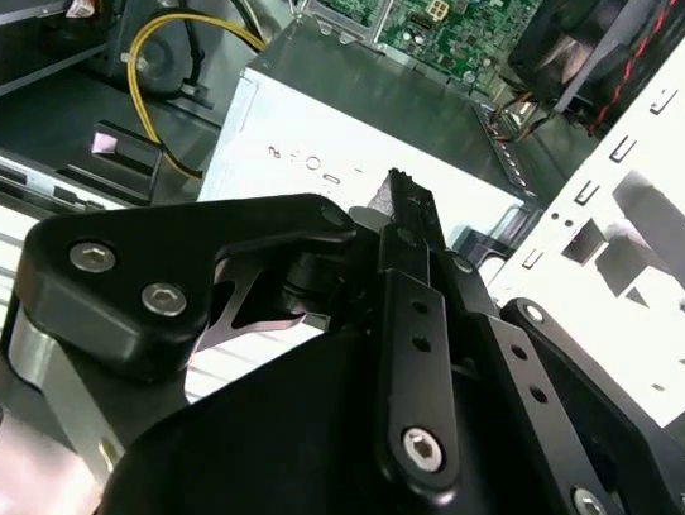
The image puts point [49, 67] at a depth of 28.2 cm.
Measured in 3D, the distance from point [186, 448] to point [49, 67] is 29.5 cm.
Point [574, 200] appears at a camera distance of 20.4 cm.
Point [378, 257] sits 11.3 cm from the camera.
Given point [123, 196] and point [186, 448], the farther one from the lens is point [123, 196].
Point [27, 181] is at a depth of 22.5 cm.
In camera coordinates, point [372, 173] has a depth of 22.0 cm.
